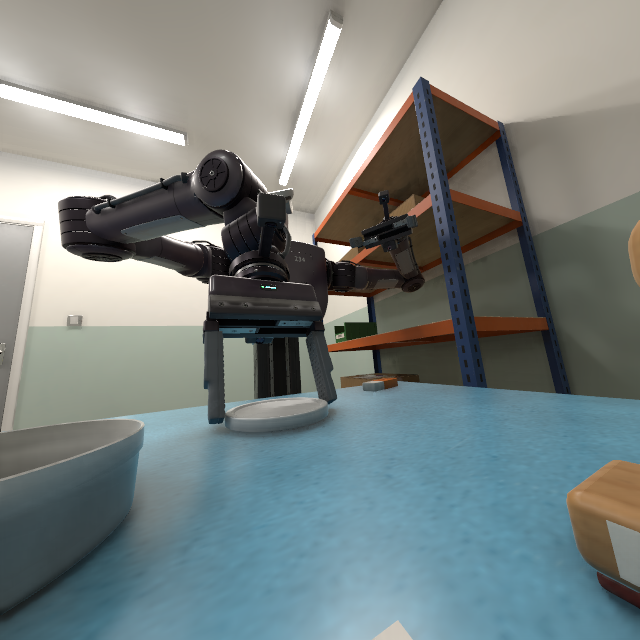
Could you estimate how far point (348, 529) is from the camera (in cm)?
6.4

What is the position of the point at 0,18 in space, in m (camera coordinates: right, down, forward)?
(-1.600, -1.510, 1.144)

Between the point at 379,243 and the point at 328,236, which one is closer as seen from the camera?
the point at 379,243

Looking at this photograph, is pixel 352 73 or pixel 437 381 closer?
pixel 437 381

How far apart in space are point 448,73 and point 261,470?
181.5 cm

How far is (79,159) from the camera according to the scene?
6.276 feet

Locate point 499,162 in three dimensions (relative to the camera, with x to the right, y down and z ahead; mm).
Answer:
(739, -648, 940)

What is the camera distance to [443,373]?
1.17 m

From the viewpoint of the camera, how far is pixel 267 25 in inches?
48.47

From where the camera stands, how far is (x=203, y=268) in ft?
2.01

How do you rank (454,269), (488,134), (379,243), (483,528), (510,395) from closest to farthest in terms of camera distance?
(483,528) → (510,395) → (379,243) → (454,269) → (488,134)

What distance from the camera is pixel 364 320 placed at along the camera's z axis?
71.94 inches

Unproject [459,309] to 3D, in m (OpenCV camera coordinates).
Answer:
(0.380, -0.029, 0.623)

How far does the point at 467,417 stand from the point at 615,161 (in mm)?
1047

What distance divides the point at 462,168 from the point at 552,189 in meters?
0.42

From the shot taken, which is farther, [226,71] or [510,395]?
[226,71]

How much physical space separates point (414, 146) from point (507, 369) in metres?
1.01

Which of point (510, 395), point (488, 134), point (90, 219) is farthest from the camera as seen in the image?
point (488, 134)

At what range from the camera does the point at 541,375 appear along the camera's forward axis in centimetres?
81.4

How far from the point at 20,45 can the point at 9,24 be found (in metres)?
0.09

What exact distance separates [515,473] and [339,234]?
1.70 meters

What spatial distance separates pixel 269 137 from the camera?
1.84 metres

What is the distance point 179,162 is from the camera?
2.00 m
